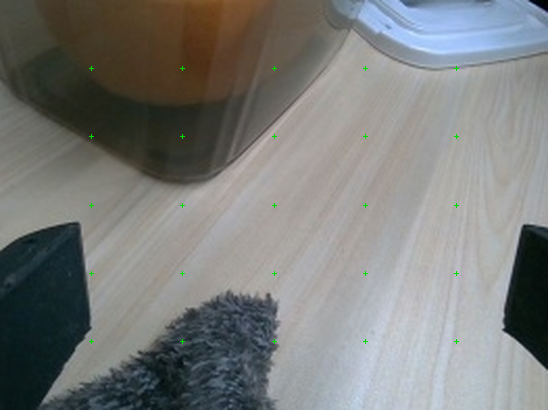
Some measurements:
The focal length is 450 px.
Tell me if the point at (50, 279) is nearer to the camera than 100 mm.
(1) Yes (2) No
1
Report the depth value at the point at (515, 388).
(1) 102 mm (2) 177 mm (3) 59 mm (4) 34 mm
2
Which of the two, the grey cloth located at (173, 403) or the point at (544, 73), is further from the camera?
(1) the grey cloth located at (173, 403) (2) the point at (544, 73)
2
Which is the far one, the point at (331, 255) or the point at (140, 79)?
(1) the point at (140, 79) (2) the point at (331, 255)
2
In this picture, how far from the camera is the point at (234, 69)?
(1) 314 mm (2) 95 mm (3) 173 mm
3
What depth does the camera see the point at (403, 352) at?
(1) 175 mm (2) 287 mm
1
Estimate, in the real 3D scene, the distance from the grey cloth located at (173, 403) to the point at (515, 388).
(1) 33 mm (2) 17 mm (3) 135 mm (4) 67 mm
3
